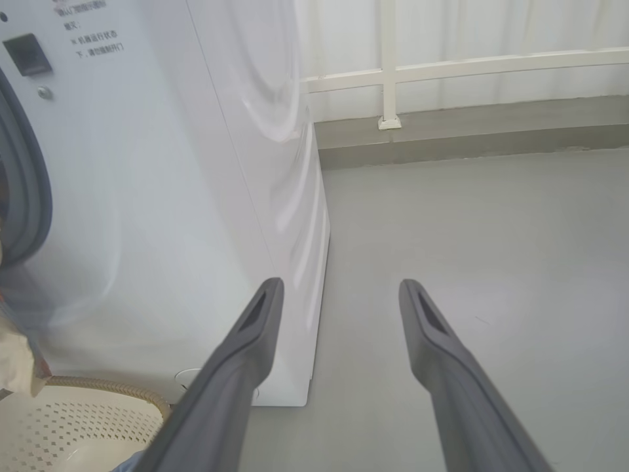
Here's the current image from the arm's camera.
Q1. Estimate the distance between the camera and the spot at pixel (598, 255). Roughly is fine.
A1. Roughly 24 in.

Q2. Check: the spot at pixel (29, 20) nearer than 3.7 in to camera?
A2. No.

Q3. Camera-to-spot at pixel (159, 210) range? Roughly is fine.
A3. Roughly 10 in.

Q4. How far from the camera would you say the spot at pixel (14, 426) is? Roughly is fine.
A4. Roughly 16 in.

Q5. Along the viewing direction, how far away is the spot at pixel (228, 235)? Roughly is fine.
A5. Roughly 10 in.

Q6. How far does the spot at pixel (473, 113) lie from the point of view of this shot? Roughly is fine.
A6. Roughly 45 in.

